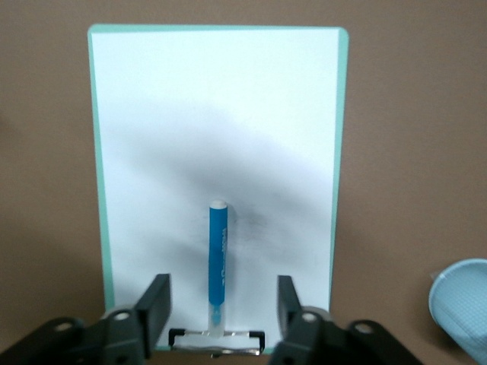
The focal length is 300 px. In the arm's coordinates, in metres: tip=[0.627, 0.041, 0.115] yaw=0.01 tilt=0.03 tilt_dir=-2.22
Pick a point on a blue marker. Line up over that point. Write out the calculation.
Blue marker: at (218, 211)
Where the gripper would land: (235, 230)
Offset right in the image ≈ -0.013 m
Offset up in the image ≈ 0.021 m
Image right, in the arm's axes = (cos(yaw), sin(yaw)) = (cos(0.01), sin(0.01)) = (1.000, 0.010)
Image up, in the arm's axes = (-sin(yaw), cos(yaw)) = (-0.010, 1.000)
Move = offset right × image right + offset up × image up = -0.013 × (1.000, 0.010) + 0.021 × (-0.010, 1.000) = (-0.013, 0.021) m
Target = tip + move = (0.627, 0.041) + (-0.013, 0.021) = (0.614, 0.062) m
Length of the move = √((-0.013)² + 0.021²) = 0.025 m
Lined up before moving (within 0.02 m)? 0.025 ≥ 0.02, so no
